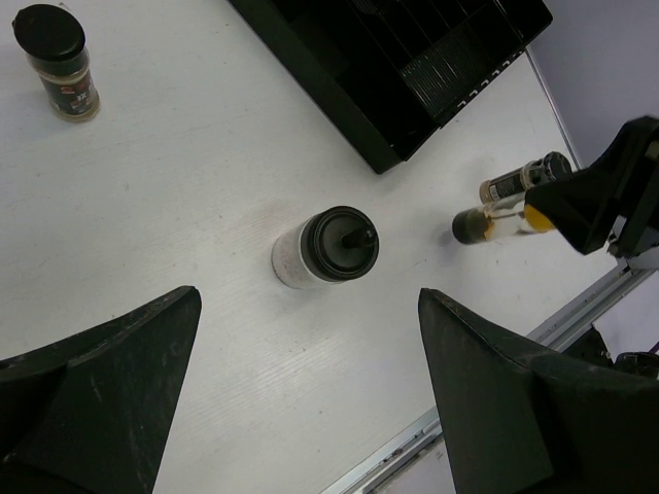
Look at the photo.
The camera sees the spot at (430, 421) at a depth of 460 millimeters.
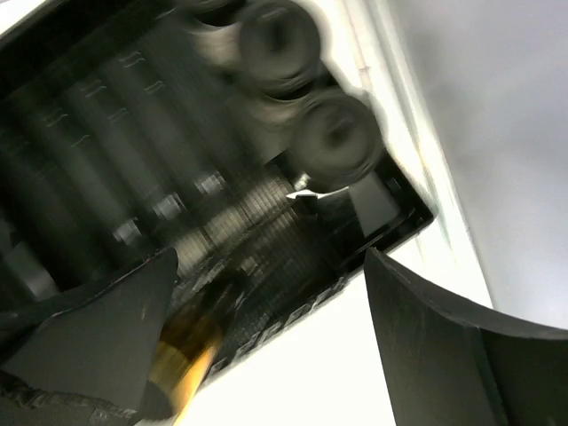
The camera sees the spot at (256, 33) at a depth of 213 millimeters.
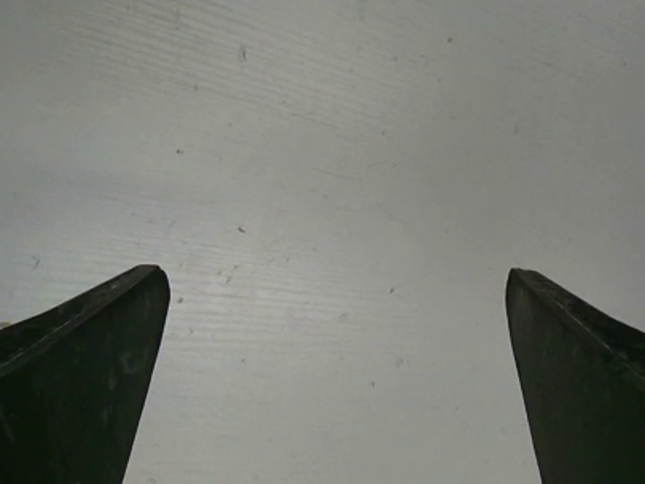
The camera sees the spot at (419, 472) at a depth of 388 millimeters.
